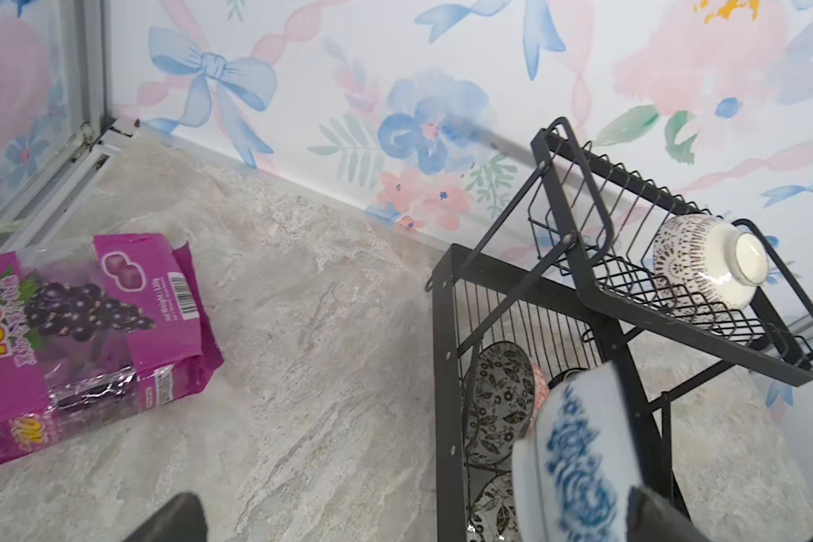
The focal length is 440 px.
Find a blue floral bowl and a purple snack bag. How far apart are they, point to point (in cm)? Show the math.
Blue floral bowl: at (575, 461), depth ~ 19.7 cm
Purple snack bag: at (43, 343), depth ~ 30.2 cm
Difference in the image plane ~ 32.8 cm
Depth difference = 30.2 - 19.7 = 10.5 cm
Straight-line distance = sqrt(difference in the image plane**2 + depth difference**2) = sqrt(32.8**2 + 10.5**2) = 34.4 cm
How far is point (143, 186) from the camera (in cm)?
49.4
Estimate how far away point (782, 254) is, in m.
0.74
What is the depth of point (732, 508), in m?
0.61
